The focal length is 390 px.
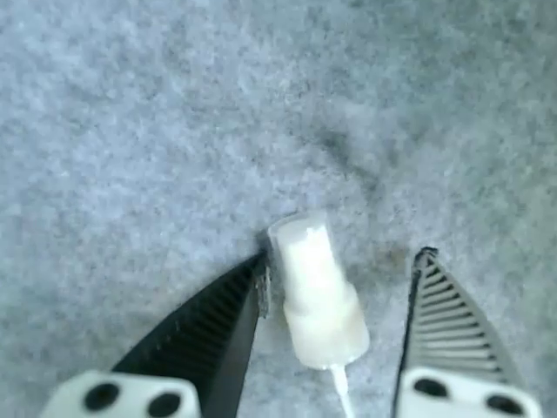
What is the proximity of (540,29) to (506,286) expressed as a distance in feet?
0.301

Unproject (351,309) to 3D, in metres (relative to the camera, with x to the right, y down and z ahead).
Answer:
(0.023, 0.031, 0.122)

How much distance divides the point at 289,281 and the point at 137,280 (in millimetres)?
46

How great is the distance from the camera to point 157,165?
0.368 feet

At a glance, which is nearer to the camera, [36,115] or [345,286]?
[36,115]

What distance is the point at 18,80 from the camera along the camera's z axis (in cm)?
9.9

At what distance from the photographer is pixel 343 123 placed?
0.397 ft

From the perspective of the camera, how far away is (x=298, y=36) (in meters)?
0.111

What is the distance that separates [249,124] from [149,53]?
0.106 ft

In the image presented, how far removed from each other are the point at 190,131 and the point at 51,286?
2.39 inches

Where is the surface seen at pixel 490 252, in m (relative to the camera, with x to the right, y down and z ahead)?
(0.078, 0.015, 0.146)

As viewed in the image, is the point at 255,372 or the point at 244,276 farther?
the point at 255,372

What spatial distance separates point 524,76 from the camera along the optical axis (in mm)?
130

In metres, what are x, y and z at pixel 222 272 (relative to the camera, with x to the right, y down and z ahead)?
(-0.018, 0.020, 0.125)

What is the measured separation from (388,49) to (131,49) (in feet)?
0.239

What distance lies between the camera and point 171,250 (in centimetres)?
12.0

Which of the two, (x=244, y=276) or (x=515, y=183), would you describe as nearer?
(x=244, y=276)

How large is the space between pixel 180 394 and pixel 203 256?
0.170 feet

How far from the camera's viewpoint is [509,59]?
0.127 metres

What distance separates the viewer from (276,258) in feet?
0.410

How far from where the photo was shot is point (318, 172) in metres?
0.123
